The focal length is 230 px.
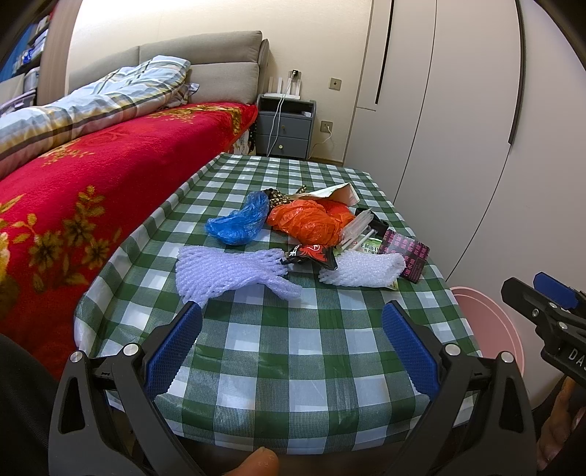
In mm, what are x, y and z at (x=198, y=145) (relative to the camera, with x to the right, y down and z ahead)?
(-236, -234, 493)

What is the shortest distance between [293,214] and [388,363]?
21.8 centimetres

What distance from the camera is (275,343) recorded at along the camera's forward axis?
0.656 ft

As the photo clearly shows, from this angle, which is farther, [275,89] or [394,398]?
[275,89]

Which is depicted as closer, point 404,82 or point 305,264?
point 305,264

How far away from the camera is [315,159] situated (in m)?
1.660

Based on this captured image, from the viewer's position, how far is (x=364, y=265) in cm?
25.1

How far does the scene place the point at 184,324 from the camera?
0.282 ft

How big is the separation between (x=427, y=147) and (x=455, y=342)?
67.0 centimetres

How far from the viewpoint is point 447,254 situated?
0.532 m

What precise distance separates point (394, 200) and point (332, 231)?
2.245ft

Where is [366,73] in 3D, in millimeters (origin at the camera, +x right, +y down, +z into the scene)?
(493, -1108, 1153)

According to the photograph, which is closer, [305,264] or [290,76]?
[305,264]

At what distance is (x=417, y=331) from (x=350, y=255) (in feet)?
0.676

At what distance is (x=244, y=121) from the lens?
0.971 m

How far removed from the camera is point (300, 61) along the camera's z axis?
4.010ft

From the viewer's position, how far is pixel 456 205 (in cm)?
50.0

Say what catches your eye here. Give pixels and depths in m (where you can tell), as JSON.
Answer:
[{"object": "grey nightstand", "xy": [286, 126], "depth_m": 1.196}, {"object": "pink bin", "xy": [487, 322]}, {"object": "blue plastic bag", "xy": [238, 221], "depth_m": 0.313}, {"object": "white foam net", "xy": [362, 271]}, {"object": "purple foam net", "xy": [227, 273]}, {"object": "orange plastic bag", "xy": [311, 219], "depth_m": 0.293}]
